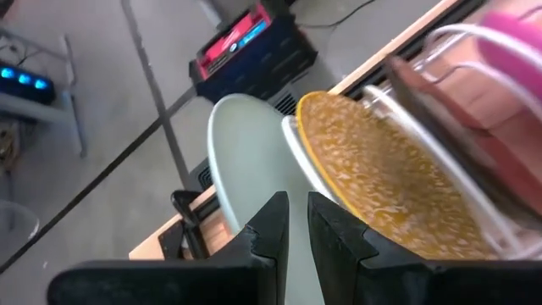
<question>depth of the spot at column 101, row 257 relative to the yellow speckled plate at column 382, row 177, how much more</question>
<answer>Roughly 1.62 meters</answer>
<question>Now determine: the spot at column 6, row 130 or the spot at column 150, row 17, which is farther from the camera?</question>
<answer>The spot at column 6, row 130</answer>
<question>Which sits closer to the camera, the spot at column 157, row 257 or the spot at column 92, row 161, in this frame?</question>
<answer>The spot at column 157, row 257</answer>
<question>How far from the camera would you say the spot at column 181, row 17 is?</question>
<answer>Roughly 1.93 meters</answer>
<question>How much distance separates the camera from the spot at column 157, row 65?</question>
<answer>Roughly 1.96 meters</answer>
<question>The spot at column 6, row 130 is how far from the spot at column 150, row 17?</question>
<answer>Roughly 2.32 meters</answer>
